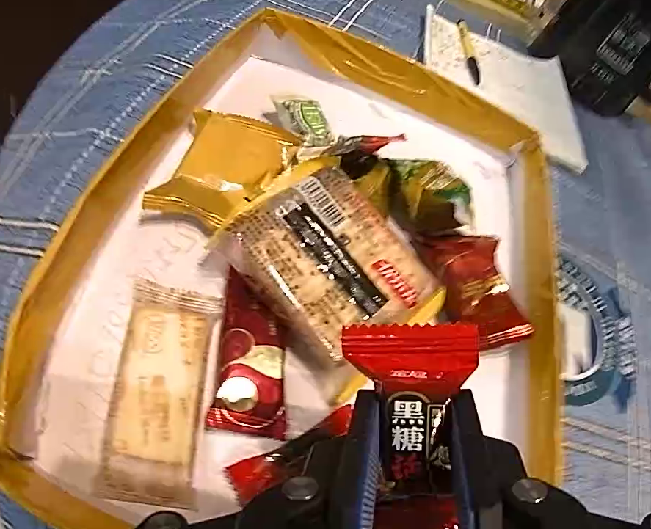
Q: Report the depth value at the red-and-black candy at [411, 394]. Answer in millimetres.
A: The z-distance from the camera to the red-and-black candy at [411, 394] is 109 millimetres.
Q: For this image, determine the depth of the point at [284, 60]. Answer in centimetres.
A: From where the picture was taken, the point at [284, 60] is about 31.2 centimetres away.
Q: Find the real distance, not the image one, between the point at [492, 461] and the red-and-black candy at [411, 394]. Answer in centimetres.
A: Taking depth into account, the point at [492, 461] and the red-and-black candy at [411, 394] are 3.1 centimetres apart.
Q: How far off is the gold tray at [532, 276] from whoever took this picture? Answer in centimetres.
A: The gold tray at [532, 276] is at a depth of 24.8 centimetres.
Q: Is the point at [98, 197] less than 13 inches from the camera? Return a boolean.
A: true
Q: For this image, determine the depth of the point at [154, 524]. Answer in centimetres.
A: From the viewpoint of this photo, the point at [154, 524] is 6.8 centimetres away.
